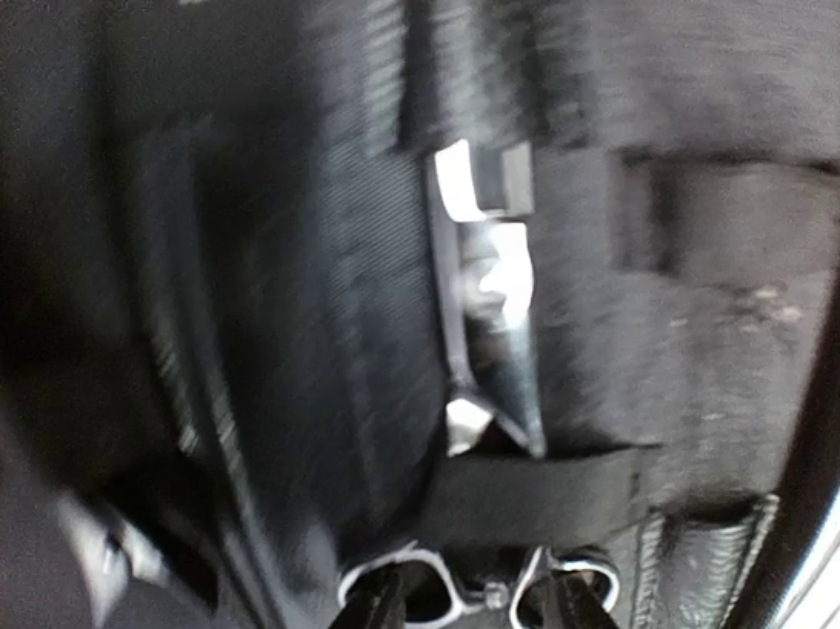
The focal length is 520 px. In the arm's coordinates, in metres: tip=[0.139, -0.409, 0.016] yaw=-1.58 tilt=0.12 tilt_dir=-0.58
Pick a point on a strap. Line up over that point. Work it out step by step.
Strap: pixel (488, 500)
Going straight down, the gripper lands at: (473, 592)
Error right in the image ≈ 0.002 m
Error up in the image ≈ 0.023 m
Image right, in the arm's axes = (cos(yaw), sin(yaw)) = (cos(-1.58), sin(-1.58)) = (-0.009, -1.000)
Image up, in the arm's axes = (-sin(yaw), cos(yaw)) = (1.000, -0.009)
Move = error right × image right + error up × image up = 0.002 × (-0.009, -1.000) + 0.023 × (1.000, -0.009) = (0.023, -0.002) m
Goal = tip + move = (0.139, -0.409) + (0.023, -0.002) = (0.162, -0.411) m
Distance to move = √(0.023² + (-0.002)²) = 0.023 m
Lined up already (within 0.02 m)? 0.023 ≥ 0.02, so no
